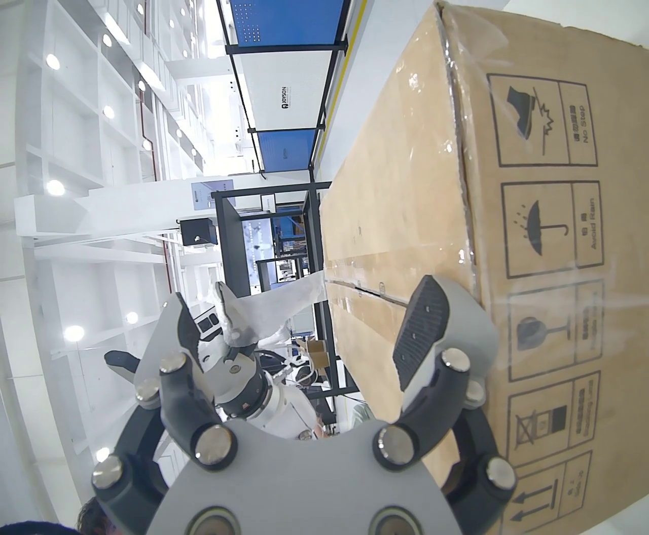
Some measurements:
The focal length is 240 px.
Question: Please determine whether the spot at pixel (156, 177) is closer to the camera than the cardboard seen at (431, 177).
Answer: no

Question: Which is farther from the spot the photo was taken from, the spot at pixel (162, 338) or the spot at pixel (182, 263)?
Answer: The spot at pixel (182, 263) is more distant.

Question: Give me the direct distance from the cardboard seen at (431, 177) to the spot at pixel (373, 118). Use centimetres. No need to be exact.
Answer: ~7 cm

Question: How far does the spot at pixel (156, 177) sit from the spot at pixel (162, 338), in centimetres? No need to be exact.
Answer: Approximately 535 cm.

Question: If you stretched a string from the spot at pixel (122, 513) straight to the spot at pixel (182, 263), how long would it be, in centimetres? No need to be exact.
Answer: Approximately 571 cm.

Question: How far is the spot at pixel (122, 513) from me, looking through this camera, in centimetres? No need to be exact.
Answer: 5 cm, roughly.

